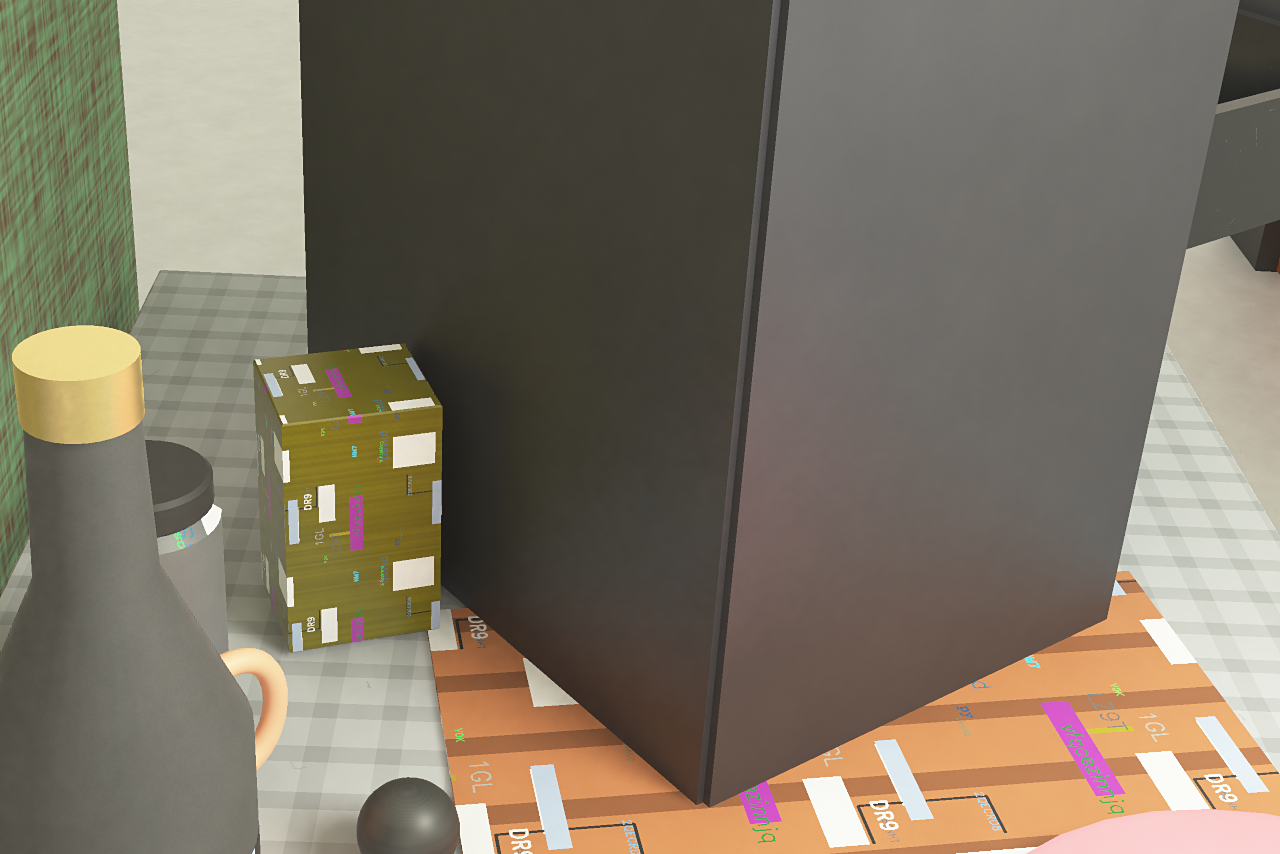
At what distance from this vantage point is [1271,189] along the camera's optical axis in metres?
0.88

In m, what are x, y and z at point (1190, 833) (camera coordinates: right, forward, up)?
(0.220, 0.760, -0.162)

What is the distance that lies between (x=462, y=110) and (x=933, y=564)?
27.6cm

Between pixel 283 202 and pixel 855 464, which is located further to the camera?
pixel 283 202

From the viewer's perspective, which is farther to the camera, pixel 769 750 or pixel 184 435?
pixel 184 435

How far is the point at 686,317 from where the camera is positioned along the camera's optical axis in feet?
2.32

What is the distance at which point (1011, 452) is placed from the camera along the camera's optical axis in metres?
0.81

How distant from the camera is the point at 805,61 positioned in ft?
2.10

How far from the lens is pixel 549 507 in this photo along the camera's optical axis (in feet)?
2.69

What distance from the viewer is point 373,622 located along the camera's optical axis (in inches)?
34.22

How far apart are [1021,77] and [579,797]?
1.107ft

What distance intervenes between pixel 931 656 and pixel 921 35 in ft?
0.97

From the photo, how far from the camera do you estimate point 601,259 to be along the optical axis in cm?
74.0

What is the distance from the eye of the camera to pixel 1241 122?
84.4 centimetres

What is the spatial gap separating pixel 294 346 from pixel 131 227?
16.1 cm

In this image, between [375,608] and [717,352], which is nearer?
[717,352]

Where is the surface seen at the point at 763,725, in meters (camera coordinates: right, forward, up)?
(0.051, 0.785, -0.123)
